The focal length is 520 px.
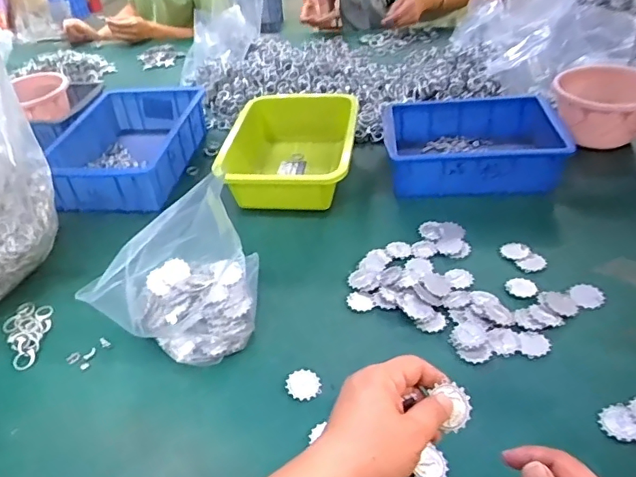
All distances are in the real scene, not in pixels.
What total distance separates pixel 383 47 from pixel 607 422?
0.92 metres

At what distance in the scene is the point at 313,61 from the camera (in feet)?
3.17

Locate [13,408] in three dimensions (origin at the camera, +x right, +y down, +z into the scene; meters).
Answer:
(-0.320, 0.179, 0.520)

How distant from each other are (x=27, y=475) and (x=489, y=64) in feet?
2.90

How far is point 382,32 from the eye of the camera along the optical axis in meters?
1.24

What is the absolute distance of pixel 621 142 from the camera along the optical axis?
804mm

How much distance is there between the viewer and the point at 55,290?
64.9 centimetres

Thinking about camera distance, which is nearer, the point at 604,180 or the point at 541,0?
the point at 604,180

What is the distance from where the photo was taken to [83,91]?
40.89 inches

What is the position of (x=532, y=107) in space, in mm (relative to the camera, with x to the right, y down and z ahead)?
(318, -195, 797)

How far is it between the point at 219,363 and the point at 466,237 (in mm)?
348

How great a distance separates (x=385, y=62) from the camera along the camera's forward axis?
1095 millimetres

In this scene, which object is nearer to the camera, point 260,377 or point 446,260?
point 260,377

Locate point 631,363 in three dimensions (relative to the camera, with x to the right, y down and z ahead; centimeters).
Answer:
(30.6, 12.2, 53.1)

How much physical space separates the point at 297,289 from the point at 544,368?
27.5cm

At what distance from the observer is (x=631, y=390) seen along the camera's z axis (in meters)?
0.51

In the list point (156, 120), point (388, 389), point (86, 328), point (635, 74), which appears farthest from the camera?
point (156, 120)

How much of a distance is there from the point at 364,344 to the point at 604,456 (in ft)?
0.76

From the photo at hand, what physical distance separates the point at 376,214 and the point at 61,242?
1.505 ft

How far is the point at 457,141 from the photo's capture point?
0.85m

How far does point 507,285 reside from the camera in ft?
2.01

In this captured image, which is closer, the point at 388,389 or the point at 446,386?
the point at 388,389

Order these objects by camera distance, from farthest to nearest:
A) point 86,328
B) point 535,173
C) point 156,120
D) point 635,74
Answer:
1. point 156,120
2. point 635,74
3. point 535,173
4. point 86,328
